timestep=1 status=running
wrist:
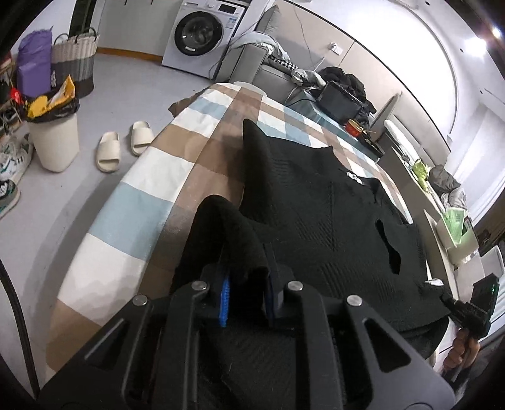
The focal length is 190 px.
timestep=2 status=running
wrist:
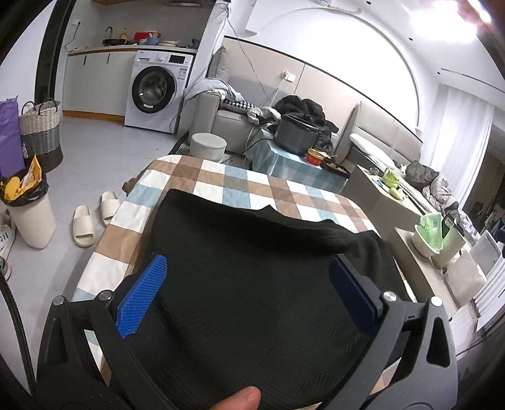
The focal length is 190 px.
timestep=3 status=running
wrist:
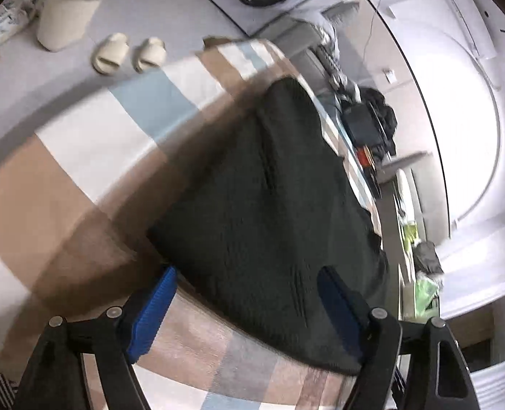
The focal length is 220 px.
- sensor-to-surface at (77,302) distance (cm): 9.8
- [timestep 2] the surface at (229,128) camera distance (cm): 181.5
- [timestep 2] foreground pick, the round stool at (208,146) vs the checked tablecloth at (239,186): checked tablecloth
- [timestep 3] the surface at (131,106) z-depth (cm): 16.6
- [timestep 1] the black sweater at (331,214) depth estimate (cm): 29.2
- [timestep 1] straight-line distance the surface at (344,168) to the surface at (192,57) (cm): 212.2
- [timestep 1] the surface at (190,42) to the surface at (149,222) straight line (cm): 228.0
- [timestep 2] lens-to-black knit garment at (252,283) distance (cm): 29.2
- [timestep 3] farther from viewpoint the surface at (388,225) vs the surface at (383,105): surface at (383,105)
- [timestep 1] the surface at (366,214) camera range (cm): 35.1
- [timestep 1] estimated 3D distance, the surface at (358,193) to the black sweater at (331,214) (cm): 15.8
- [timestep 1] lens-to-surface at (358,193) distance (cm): 39.1
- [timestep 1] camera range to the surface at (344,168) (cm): 44.1
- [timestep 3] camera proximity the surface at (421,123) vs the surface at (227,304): surface at (227,304)
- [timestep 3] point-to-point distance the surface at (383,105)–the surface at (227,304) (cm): 255.5
